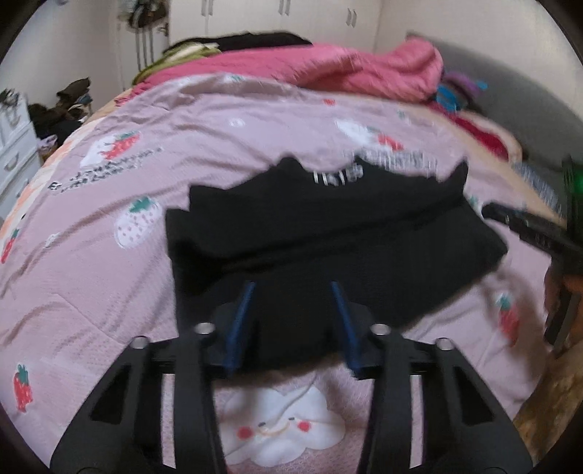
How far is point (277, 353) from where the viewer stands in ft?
0.436

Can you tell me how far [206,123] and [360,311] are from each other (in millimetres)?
428

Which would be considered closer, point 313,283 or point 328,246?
point 313,283

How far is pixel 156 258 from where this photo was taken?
19.0 centimetres

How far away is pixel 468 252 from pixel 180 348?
0.296 meters

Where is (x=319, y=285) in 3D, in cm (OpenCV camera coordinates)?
(2.1, 4.1, 16.8)

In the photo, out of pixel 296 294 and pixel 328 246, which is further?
pixel 328 246

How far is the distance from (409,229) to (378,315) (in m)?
0.110

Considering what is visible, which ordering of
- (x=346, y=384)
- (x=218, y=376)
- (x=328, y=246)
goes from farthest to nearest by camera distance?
(x=328, y=246), (x=346, y=384), (x=218, y=376)

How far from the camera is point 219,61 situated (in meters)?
0.622

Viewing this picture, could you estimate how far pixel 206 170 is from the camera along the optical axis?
0.289 m

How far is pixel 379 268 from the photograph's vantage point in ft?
0.609

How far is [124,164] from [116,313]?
0.269m

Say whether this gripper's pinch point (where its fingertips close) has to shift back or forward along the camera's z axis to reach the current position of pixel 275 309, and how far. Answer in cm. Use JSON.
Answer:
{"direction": "forward", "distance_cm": 2.2}

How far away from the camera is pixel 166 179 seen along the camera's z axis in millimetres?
270

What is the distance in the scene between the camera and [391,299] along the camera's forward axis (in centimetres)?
17.0

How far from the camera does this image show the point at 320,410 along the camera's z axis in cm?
12.1

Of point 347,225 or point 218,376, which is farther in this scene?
point 347,225

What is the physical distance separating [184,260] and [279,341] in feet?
0.285

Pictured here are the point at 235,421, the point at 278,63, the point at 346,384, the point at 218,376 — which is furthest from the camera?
the point at 278,63

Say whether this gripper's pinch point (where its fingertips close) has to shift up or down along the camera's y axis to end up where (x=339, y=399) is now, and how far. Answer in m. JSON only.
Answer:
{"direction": "down", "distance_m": 0.086}

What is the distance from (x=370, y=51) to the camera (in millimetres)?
2019

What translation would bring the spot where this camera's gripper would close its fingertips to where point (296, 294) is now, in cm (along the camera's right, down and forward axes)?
(0.4, 1.1, 3.1)

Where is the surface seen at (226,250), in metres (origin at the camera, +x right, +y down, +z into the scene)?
(-0.049, 0.014, 0.165)

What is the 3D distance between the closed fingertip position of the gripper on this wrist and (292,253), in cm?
5.3

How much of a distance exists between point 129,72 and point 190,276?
11.206ft

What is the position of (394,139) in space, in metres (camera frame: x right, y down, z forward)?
(0.249, -0.223, 0.469)
